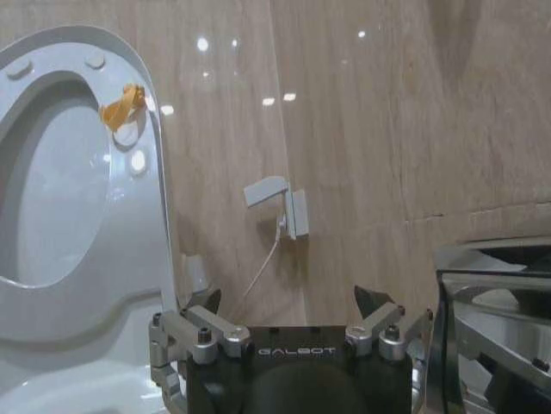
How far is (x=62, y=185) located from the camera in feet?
1.676

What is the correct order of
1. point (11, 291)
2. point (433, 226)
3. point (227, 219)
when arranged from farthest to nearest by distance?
point (227, 219) → point (11, 291) → point (433, 226)

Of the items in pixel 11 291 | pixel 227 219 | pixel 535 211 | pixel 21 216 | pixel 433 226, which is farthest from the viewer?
pixel 227 219

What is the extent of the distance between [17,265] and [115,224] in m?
0.208

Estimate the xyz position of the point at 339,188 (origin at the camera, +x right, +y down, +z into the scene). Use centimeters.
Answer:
(9.9, -2.9, 45.7)

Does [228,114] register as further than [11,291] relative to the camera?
Yes

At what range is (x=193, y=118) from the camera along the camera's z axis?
2.739 ft

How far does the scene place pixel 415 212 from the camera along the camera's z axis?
0.892 ft

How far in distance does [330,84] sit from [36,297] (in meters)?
0.508

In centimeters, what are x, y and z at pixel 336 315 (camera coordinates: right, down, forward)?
(10.5, 14.2, 51.6)

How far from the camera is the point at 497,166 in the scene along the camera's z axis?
18.5cm

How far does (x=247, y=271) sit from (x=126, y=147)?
417 millimetres

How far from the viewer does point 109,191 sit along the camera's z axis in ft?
1.457

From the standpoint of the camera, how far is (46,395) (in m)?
0.404

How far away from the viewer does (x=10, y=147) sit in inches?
19.40

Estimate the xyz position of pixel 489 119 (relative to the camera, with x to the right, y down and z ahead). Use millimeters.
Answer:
(143, -47, 189)

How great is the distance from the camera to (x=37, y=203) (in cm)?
50.3

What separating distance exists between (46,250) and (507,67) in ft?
2.119

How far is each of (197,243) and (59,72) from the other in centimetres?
42.4

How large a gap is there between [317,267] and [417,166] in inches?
14.72

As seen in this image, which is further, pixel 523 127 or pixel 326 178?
pixel 326 178

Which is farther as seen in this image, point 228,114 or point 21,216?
point 228,114

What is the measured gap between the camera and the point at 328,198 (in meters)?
0.512
